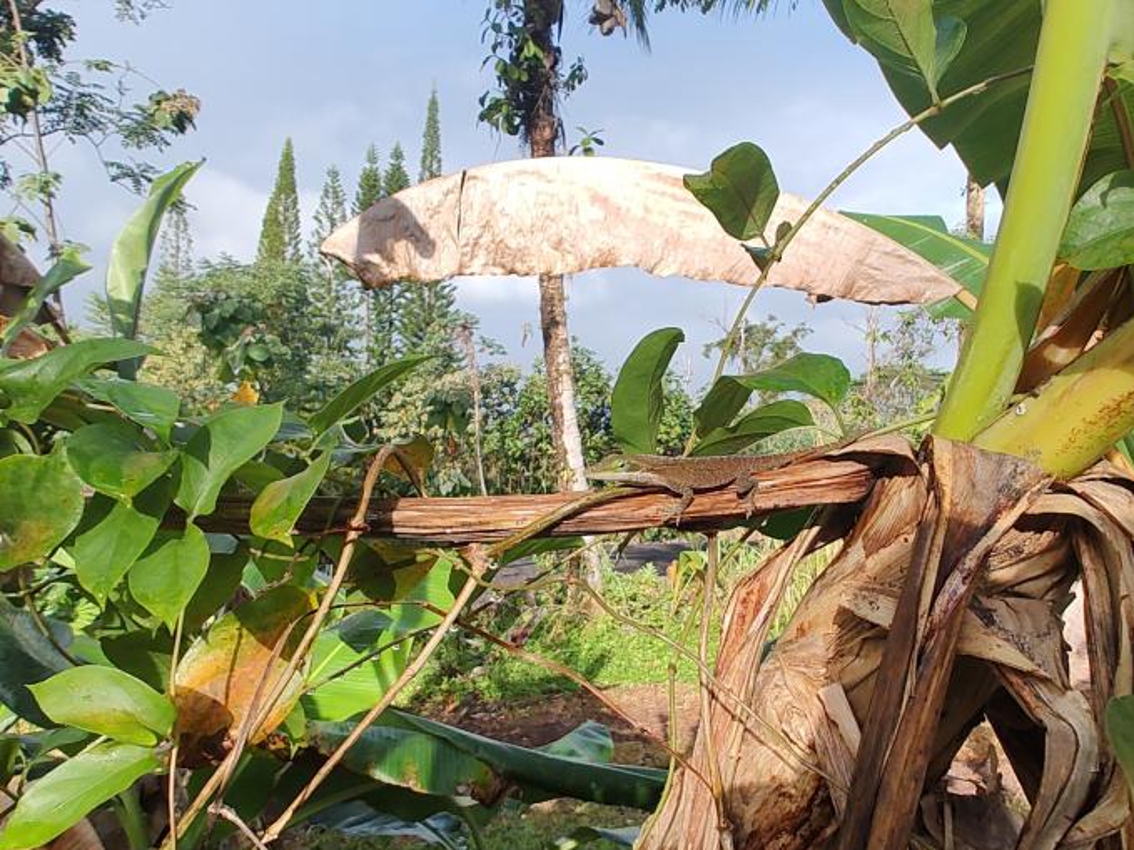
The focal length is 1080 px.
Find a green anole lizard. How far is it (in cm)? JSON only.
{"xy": [668, 481], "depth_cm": 45.8}
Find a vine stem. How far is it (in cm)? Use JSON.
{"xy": [827, 194], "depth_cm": 53.0}
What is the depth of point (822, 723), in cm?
47.2
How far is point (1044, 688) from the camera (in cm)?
46.0
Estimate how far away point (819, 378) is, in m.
0.546
